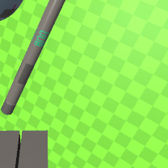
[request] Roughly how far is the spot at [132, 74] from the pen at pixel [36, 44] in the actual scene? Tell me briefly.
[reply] Roughly 61 millimeters.
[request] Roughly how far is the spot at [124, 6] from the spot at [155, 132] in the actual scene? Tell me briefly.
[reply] Roughly 75 millimeters.
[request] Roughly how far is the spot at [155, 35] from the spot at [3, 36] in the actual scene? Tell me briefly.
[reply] Roughly 100 millimeters.
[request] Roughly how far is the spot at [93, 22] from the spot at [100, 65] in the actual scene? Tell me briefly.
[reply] Roughly 26 millimeters.
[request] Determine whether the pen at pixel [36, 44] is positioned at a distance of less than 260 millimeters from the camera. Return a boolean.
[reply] True
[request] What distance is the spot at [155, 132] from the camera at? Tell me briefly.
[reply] About 157 millimeters.
